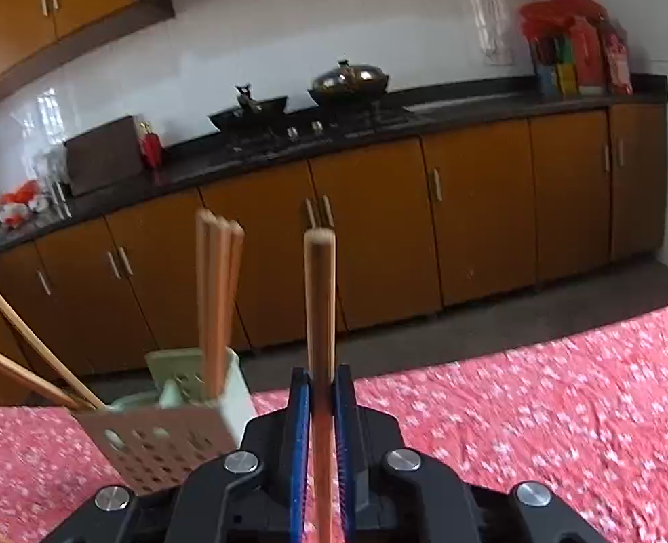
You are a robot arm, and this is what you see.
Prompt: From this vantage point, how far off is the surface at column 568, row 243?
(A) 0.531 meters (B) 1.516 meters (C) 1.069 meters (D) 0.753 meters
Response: (B) 1.516 meters

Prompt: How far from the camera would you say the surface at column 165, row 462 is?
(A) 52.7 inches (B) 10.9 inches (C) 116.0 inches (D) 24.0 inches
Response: (B) 10.9 inches

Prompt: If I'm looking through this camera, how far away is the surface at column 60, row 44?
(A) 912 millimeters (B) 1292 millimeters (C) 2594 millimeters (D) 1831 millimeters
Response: (B) 1292 millimeters

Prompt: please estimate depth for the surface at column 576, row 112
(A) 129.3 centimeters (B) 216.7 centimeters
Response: (A) 129.3 centimeters

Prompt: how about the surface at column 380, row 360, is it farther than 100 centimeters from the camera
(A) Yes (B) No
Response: (A) Yes

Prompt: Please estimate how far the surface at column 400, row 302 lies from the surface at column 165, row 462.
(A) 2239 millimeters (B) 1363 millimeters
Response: (B) 1363 millimeters

